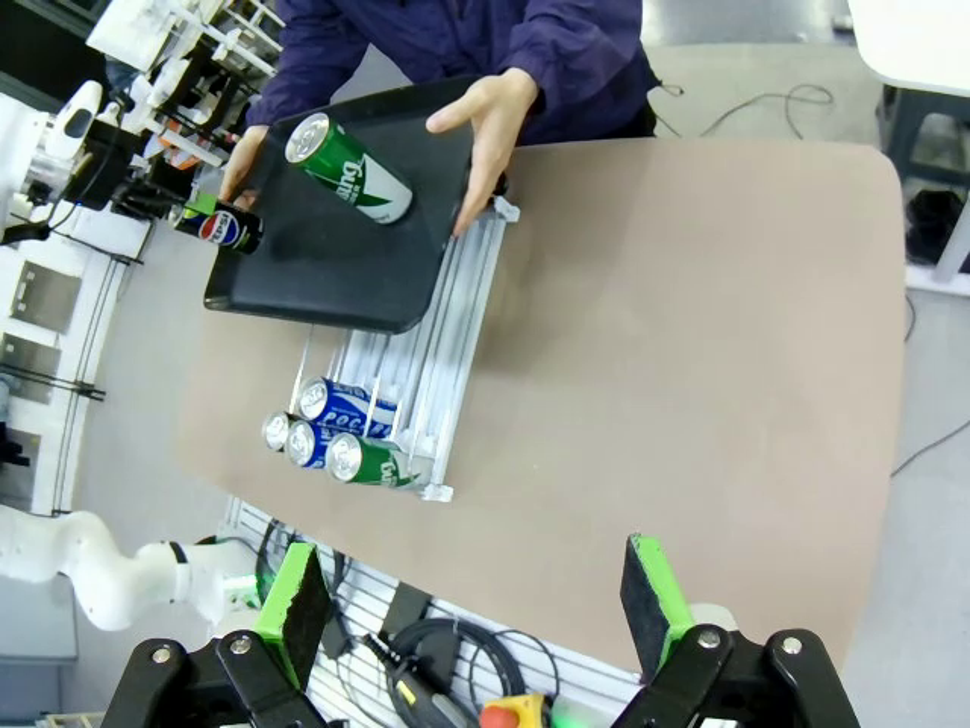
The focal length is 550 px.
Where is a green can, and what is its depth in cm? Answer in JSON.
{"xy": [361, 461], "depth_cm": 54.8}
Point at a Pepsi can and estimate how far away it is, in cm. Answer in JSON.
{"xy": [308, 439], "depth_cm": 59.1}
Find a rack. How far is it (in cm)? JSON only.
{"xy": [419, 367], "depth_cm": 70.6}
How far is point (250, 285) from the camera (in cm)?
65.4
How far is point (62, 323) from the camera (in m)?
3.150
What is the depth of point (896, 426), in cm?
41.6
